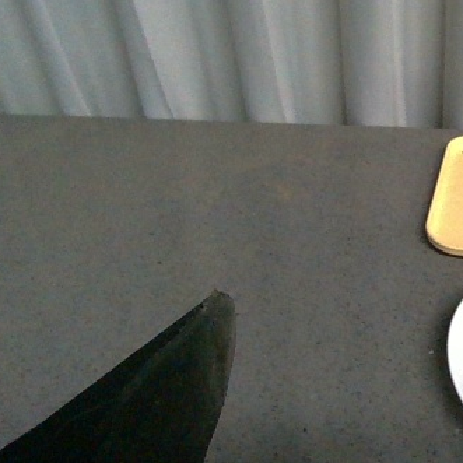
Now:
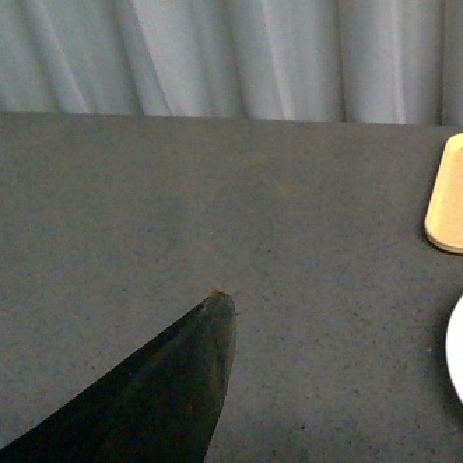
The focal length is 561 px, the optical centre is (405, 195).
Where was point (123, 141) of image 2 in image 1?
[125, 144]
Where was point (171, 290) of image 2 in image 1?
[173, 292]
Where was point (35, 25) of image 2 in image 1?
[37, 29]
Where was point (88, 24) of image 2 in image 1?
[90, 27]
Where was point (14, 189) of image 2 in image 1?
[16, 192]
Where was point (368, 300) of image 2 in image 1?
[370, 302]
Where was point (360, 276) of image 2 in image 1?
[361, 278]
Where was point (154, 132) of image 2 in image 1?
[155, 135]
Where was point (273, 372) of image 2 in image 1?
[275, 375]
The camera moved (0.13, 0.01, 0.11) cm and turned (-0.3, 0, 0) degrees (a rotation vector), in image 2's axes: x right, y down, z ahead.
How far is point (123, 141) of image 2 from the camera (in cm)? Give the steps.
Same point in image 1: (125, 144)
Lens distortion: small
Without the rotation = (125, 144) rotated by (0.3, 0, 0) degrees = (125, 141)
Disparity in x = 125 - 123 = 2 px, too small to triangulate
Depth ≈ 71.1 cm
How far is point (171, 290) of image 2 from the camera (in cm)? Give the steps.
Same point in image 1: (173, 292)
Lens distortion: small
Without the rotation = (173, 292) rotated by (0.3, 0, 0) degrees = (173, 289)
Disparity in x = 173 - 171 = 2 px, too small to triangulate
Depth ≈ 46.4 cm
